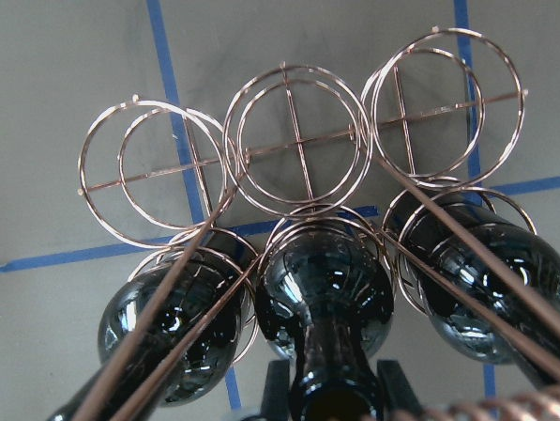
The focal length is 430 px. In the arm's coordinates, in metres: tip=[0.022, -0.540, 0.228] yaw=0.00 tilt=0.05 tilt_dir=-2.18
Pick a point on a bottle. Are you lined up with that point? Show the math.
Bottle: pixel (324, 304)
Where the gripper would land: (323, 258)
Offset right in the image ≈ -0.003 m
Offset up in the image ≈ 0.024 m (measured parallel to the ground, though from here the point appears below the landing spot)
Image right, in the arm's axes = (cos(yaw), sin(yaw)) = (cos(0.00), sin(0.00)) = (1.000, 0.000)
Image up, in the arm's axes = (-sin(yaw), cos(yaw)) = (0.000, 1.000)
Move = offset right × image right + offset up × image up = -0.003 × (1.000, 0.000) + 0.024 × (0.000, 1.000) = (-0.003, 0.024) m
New position = tip + move = (0.022, -0.540) + (-0.003, 0.024) = (0.019, -0.516) m
Length of the move = √((-0.003)² + 0.024²) = 0.024 m
Lined up (within 0.02 m)? 0.024 ≥ 0.02, so no
